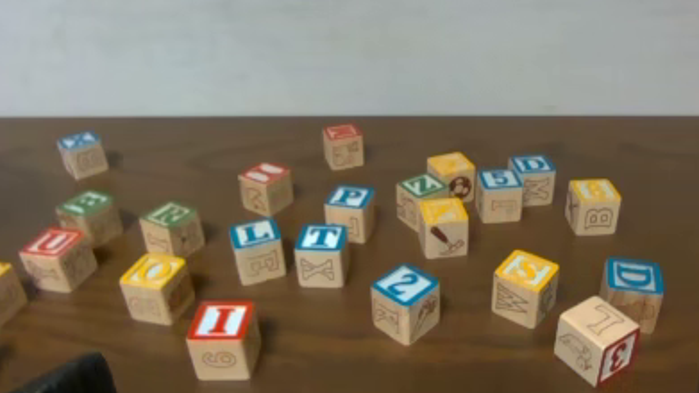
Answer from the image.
Width-wise, the yellow-faced cube located at (526, 277) comes in at 0.038 metres.
The estimated depth of the yellow-faced cube located at (526, 277) from the camera is 0.342 metres.
